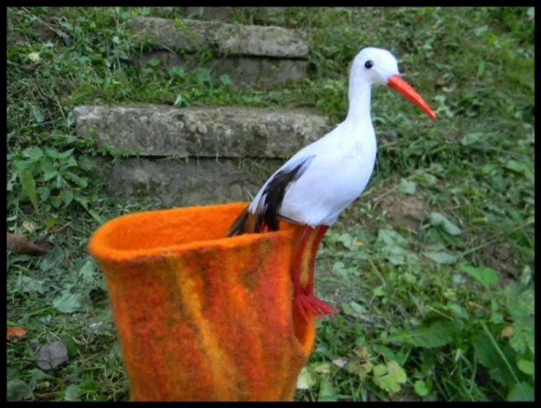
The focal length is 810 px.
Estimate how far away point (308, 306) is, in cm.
55.7
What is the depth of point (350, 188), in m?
0.521
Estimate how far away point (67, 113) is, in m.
0.758
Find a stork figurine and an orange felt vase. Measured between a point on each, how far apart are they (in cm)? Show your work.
Stork figurine: at (326, 173), depth: about 51.7 cm
Orange felt vase: at (204, 306), depth: about 50.9 cm
Difference in the image plane: about 11.4 cm
Depth difference = 51.7 - 50.9 = 0.8 cm
Distance = sqrt(difference in the image plane^2 + depth difference^2) = sqrt(11.4^2 + 0.8^2) = 11.4 cm
